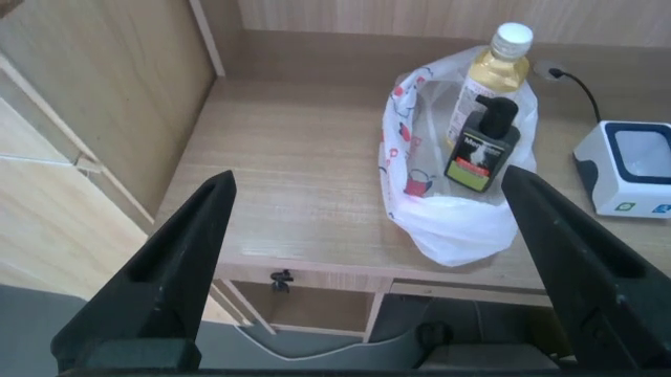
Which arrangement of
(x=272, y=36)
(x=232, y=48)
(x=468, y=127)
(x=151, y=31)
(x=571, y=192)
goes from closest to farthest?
1. (x=468, y=127)
2. (x=151, y=31)
3. (x=571, y=192)
4. (x=232, y=48)
5. (x=272, y=36)

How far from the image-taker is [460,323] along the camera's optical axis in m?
1.05

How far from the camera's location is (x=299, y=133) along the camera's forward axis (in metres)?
0.53

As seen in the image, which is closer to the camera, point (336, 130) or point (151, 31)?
point (151, 31)

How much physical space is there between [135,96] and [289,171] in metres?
0.21

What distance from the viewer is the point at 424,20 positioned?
0.64 metres

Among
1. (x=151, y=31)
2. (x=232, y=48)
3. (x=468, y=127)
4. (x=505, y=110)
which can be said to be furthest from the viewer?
(x=232, y=48)

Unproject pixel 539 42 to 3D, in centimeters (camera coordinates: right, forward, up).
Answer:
(38.4, 65.1, 28.9)

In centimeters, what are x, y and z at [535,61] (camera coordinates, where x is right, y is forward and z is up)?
(36.1, 62.5, 24.3)

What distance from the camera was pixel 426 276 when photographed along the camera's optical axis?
1.370 feet

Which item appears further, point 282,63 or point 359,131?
point 282,63

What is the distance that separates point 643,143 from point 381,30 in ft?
1.48

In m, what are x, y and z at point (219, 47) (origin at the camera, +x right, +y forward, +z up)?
(-0.191, 0.566, 0.243)

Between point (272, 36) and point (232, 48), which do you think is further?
point (272, 36)

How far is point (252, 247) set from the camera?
427 millimetres

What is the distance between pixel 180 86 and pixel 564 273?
0.54m

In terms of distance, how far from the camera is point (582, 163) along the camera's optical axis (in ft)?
1.57

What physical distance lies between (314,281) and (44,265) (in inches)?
25.49

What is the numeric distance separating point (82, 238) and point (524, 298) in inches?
27.23

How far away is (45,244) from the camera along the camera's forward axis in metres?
0.61

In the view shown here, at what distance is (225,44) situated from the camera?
0.59 meters

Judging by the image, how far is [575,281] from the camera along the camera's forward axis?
9.3cm

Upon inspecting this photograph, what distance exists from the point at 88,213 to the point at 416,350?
90.1 centimetres
